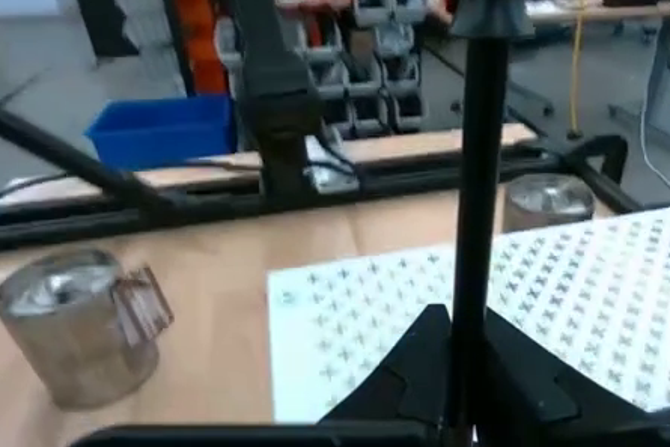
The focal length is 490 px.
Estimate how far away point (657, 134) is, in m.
2.86
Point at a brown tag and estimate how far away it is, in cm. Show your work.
Pixel: (143, 312)
Edge pixels: (117, 316), (162, 294)
Apparent size = √((162 − 117)² + (316 − 294)²) = 50 px
Physical size ≈ 3.4 cm
Depth = focal length × physical size / apparent size = 490 × 3.4 / 50 = 33.3 cm
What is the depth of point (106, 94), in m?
3.17
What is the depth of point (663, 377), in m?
0.20
